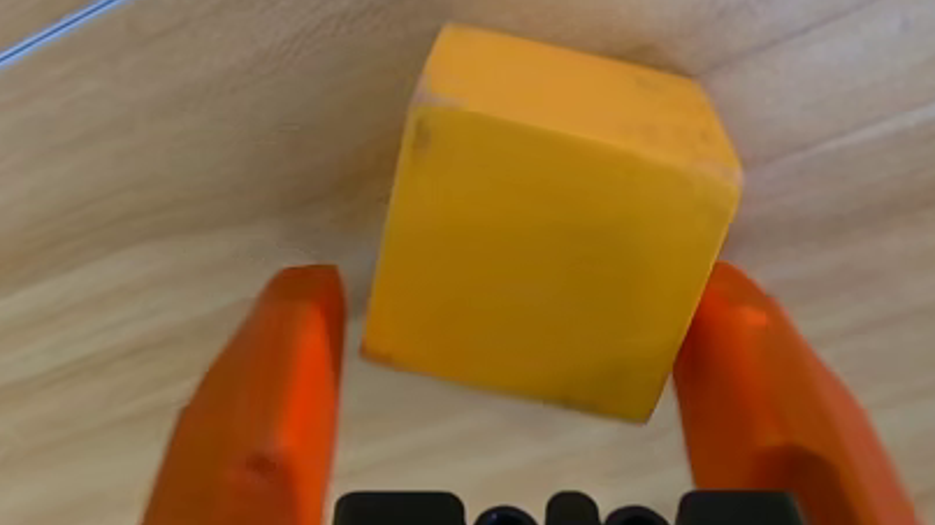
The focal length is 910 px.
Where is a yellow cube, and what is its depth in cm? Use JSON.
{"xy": [569, 182], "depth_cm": 10.8}
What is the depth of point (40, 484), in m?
0.19
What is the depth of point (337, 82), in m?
0.14
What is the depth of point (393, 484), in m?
0.18
